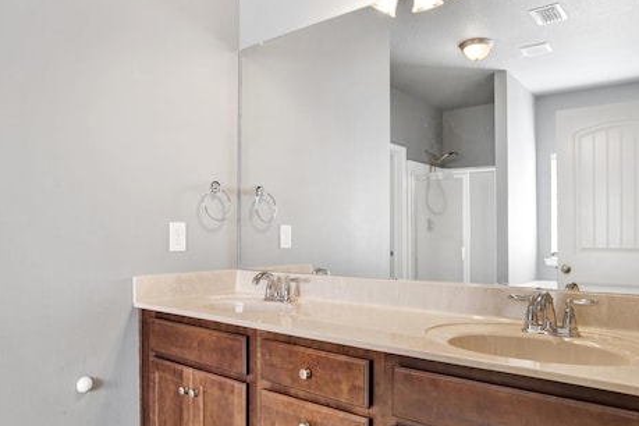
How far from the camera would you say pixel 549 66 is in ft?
5.25

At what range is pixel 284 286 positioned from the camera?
2073mm

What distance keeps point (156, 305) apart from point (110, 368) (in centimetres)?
30

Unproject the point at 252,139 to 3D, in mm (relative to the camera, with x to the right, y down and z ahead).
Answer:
(-321, -344, 2375)

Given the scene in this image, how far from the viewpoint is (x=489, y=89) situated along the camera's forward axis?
173cm

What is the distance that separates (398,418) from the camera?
1.20m

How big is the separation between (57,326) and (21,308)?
0.48ft

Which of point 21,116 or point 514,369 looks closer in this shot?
point 514,369

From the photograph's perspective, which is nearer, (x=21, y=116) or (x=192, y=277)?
(x=21, y=116)

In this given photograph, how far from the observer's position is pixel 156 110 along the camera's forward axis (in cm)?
205

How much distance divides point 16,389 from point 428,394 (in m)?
1.35

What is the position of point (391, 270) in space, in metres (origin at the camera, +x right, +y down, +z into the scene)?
(0.27, 0.22, 1.87)

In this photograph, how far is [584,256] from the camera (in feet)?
4.97

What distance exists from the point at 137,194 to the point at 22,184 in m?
0.43

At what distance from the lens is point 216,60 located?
233 centimetres

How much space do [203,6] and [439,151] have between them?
1275 millimetres

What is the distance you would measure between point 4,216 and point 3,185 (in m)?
0.10

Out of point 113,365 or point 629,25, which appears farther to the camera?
point 113,365

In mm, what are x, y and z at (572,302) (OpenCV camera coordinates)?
(714, 257, 1448)

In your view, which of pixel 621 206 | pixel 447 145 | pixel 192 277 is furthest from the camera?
pixel 192 277

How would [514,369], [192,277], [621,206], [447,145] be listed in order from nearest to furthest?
1. [514,369]
2. [621,206]
3. [447,145]
4. [192,277]

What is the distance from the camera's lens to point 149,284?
6.47 feet

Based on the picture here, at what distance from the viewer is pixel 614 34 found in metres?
1.49
